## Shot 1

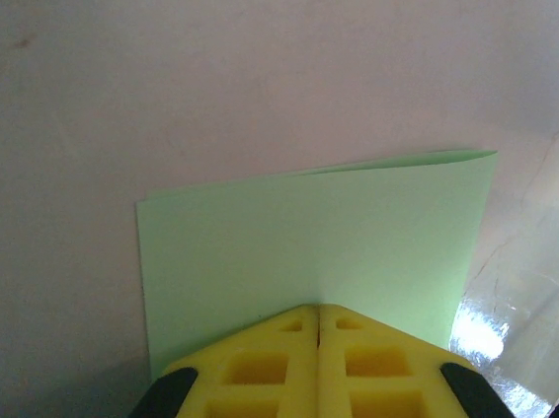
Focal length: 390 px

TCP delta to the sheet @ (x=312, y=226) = 2 millimetres left; 27 millimetres up; 2 millimetres forward
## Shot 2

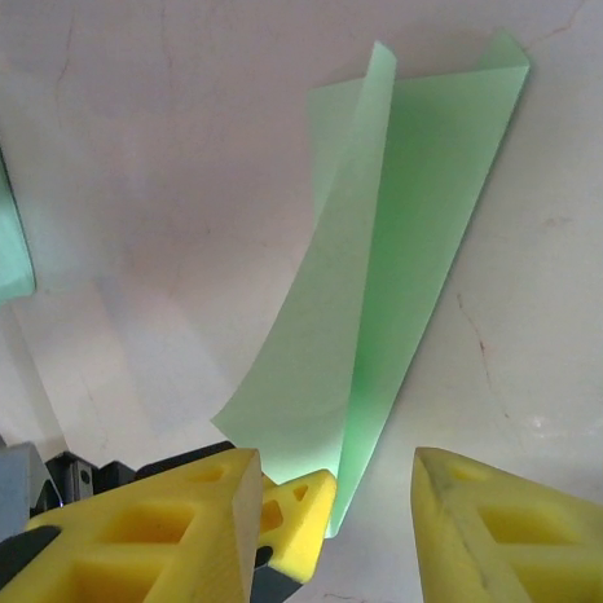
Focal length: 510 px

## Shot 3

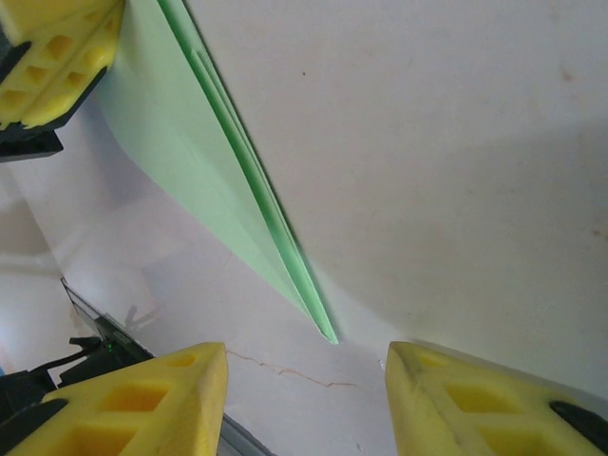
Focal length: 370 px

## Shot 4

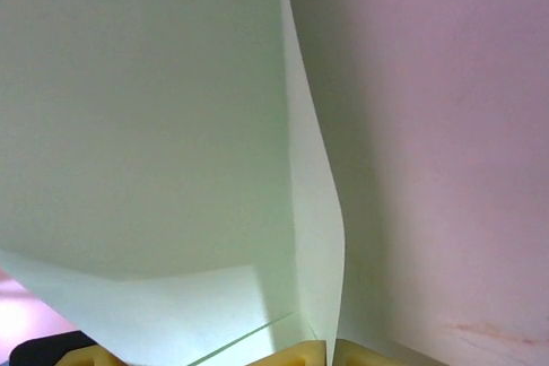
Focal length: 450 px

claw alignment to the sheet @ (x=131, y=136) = 42 millimetres left; 43 millimetres up
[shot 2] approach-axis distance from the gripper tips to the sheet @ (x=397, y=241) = 91 millimetres
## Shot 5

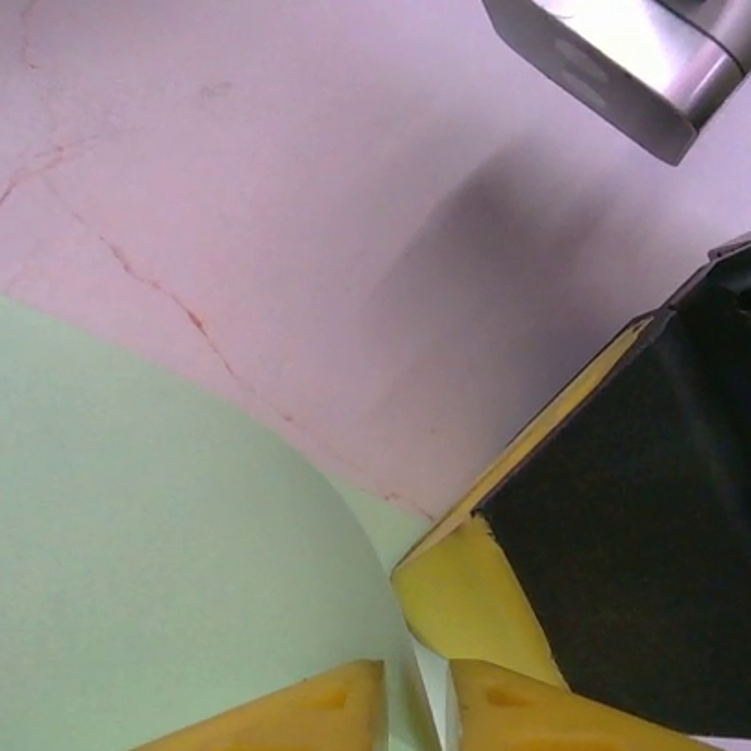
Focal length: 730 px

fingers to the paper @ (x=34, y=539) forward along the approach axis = 22 millimetres
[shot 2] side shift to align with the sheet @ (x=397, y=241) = 20 millimetres right
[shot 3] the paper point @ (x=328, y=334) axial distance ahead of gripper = 24 millimetres
